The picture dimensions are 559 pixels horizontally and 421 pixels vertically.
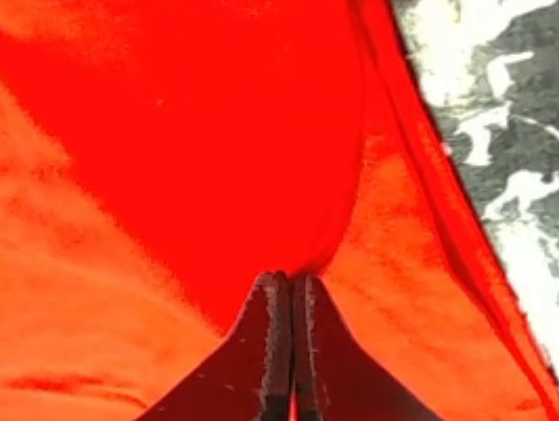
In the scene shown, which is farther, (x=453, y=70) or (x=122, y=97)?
(x=122, y=97)

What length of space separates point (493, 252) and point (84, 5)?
124 mm

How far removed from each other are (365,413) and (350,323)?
0.582 ft

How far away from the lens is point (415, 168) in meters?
0.203

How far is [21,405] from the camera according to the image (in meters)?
0.420

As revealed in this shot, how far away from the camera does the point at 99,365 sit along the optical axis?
14.06 inches

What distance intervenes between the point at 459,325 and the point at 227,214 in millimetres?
76

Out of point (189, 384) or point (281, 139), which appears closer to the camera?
point (189, 384)

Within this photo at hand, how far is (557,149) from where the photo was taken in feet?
0.609

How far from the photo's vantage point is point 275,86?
0.203 meters

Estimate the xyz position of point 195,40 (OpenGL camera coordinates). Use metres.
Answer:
(-0.021, 0.042, -0.203)

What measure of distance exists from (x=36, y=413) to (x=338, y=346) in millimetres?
346

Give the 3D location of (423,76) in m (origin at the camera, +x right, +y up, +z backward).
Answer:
(0.033, 0.031, -0.186)

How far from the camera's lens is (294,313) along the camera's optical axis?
12.4 cm

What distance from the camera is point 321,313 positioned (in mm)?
122

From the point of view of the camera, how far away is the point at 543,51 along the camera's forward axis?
0.556 ft

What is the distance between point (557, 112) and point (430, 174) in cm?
3.7

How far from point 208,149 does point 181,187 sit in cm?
2.1

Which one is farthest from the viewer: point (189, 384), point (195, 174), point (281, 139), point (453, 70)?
point (195, 174)

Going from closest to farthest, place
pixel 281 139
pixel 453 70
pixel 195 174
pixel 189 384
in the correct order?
pixel 189 384 → pixel 453 70 → pixel 281 139 → pixel 195 174

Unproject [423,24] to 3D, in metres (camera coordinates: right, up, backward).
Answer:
(0.032, 0.041, -0.177)

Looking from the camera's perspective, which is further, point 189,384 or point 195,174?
point 195,174

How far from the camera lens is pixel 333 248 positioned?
237 millimetres
